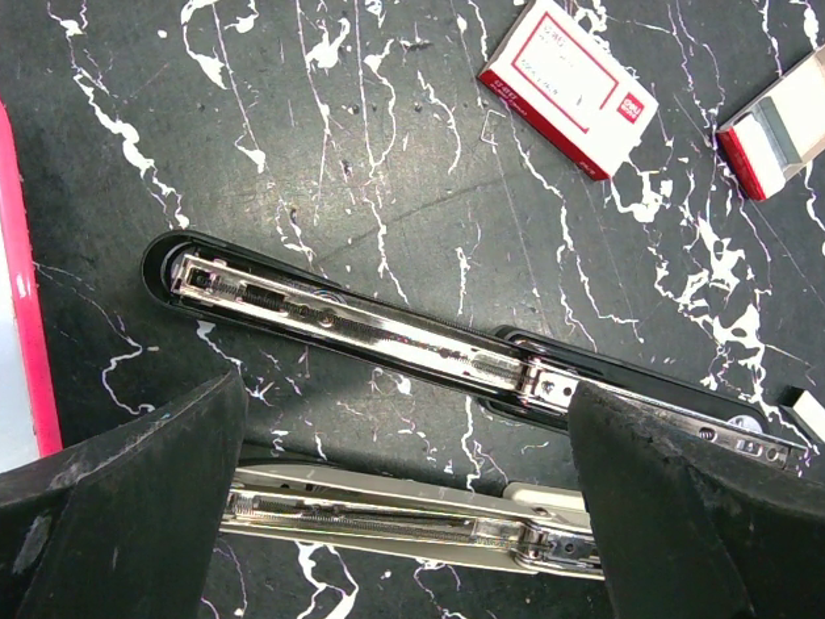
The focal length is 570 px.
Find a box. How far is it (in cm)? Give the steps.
Location: (551, 72)
Edges: (508, 33), (634, 147)
Size in pixels = √((634 − 508)² + (147 − 33)²) = 170 px
True size ≈ 7.0 cm
Depth = focal length × true size ÷ size in pixels = 570 × 7.0 ÷ 170 = 23.5 cm
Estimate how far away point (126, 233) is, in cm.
20.0
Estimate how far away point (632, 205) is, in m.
0.252
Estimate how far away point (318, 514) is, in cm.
20.4
